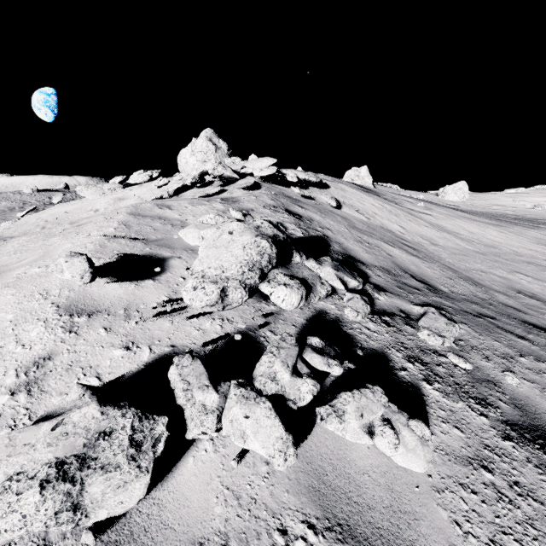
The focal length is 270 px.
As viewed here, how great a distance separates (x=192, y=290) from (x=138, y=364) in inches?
35.0

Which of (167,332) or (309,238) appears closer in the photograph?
(167,332)

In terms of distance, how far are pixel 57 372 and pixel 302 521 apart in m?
2.42

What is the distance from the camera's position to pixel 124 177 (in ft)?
54.7

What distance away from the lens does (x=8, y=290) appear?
3.62 metres

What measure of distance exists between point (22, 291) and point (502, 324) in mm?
7892

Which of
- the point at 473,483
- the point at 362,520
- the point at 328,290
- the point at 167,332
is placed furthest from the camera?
the point at 328,290

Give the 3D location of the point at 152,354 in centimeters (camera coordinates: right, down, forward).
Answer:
(-125, 85, 283)

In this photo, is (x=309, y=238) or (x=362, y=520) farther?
(x=309, y=238)

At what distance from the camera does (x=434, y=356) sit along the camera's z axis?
3.70 meters

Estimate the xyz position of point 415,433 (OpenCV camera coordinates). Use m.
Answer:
(1.22, 1.37, 2.33)

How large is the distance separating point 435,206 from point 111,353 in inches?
859

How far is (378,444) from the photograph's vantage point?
223 cm

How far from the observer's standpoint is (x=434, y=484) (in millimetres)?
2227

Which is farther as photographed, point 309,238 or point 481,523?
point 309,238

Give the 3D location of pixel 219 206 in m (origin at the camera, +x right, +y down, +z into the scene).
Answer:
(-1.54, -1.94, 7.91)

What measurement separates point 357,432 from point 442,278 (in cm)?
629

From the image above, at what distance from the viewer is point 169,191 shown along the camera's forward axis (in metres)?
12.3

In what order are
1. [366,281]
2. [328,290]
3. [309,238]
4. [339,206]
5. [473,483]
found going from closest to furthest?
[473,483], [328,290], [366,281], [309,238], [339,206]

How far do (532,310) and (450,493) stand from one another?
7.14m

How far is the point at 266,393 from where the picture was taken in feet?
7.50

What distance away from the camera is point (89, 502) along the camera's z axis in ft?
5.31

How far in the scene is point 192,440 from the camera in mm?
2191
